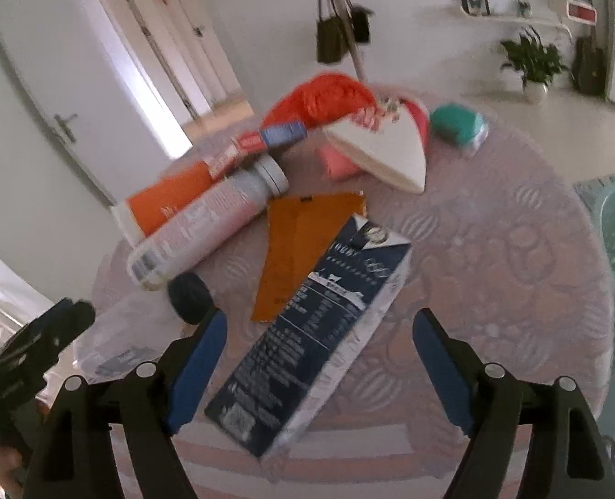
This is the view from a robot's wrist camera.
| measured depth of the orange paper cup located at (x=167, y=201) | 24.1 cm |
| distant one of the orange packet located at (x=305, y=237), the dark blue carton located at (x=318, y=333) | The orange packet |
| the surface at (x=108, y=93) depth from viewpoint | 124.5 cm |
| the teal wrapper located at (x=455, y=122) or the plant located at (x=531, y=63) farther away | The plant |
| the plant located at (x=531, y=63) to the orange packet located at (x=305, y=237) straight line | 194.1 cm |
